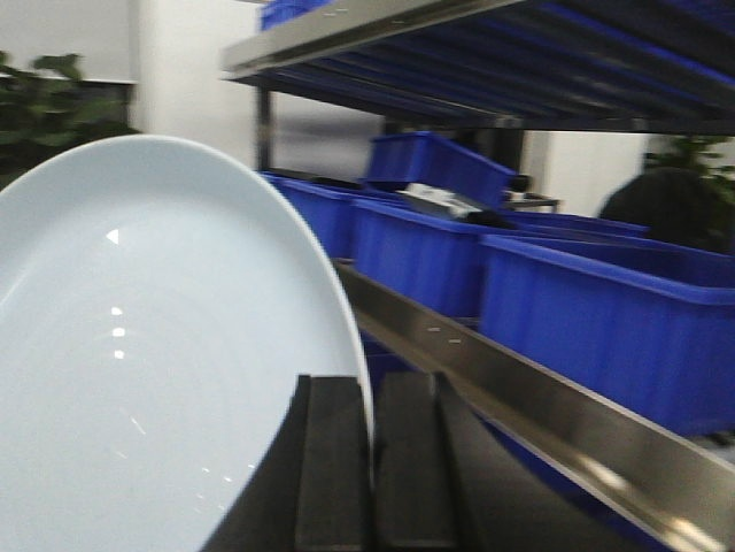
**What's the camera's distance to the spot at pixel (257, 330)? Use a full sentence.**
Relative to the camera, the spot at pixel (257, 330) sits at a depth of 17.6 centimeters.

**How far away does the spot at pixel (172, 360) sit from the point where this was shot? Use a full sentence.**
From the lens, the spot at pixel (172, 360) is about 18.2 centimeters away.

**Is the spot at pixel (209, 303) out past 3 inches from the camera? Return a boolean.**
True

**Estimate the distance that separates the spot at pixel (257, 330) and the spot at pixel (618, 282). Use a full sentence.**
Measured in 3D, the distance from the spot at pixel (257, 330) to the spot at pixel (618, 282) is 58.7 centimeters.

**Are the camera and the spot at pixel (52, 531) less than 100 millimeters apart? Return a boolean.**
False

